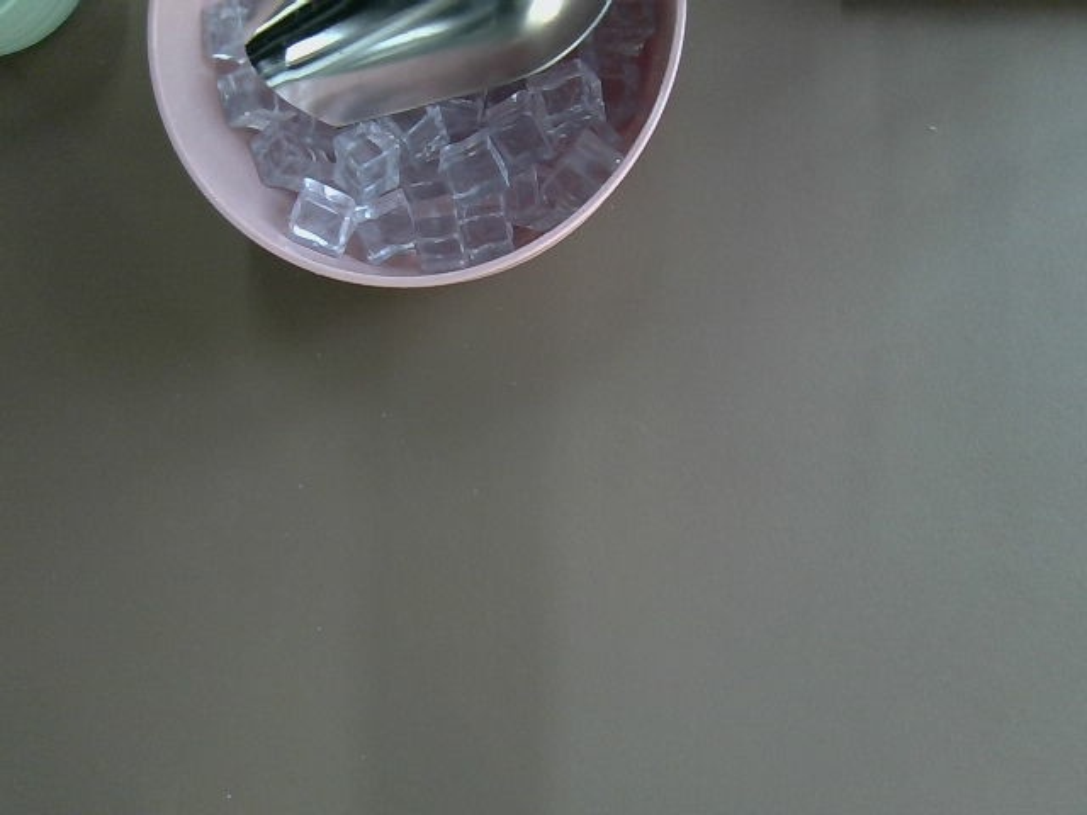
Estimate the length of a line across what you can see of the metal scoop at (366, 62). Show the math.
True size ≈ 12.7 cm
Edge pixels: (252, 62), (554, 62)
Size in the image = 554 − 252 = 302 px
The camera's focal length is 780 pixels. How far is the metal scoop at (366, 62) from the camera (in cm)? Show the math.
Depth = focal length × true size ÷ size in the image = 780 × 12.7 ÷ 302 = 32.8 cm
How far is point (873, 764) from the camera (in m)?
0.364
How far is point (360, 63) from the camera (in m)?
0.314
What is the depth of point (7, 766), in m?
0.398
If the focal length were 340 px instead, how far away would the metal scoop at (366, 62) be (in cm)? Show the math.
Depth = focal length × true size ÷ size in the image = 340 × 12.7 ÷ 302 = 14.3 cm
